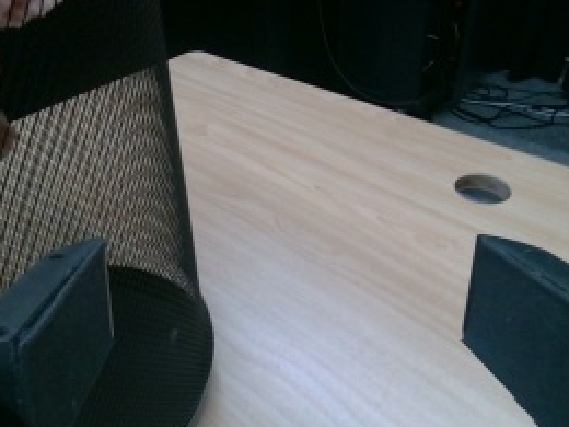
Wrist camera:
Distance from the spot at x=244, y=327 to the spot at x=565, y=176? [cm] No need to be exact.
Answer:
35 centimeters
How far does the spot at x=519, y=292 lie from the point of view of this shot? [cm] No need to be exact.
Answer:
8 centimeters
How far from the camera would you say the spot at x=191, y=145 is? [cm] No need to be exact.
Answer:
56 centimeters
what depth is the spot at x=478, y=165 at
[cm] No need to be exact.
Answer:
50 centimeters
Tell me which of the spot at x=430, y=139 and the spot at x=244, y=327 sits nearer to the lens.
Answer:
the spot at x=244, y=327
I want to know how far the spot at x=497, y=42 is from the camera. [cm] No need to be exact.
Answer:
210 centimeters
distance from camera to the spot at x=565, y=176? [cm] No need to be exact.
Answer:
48 centimeters
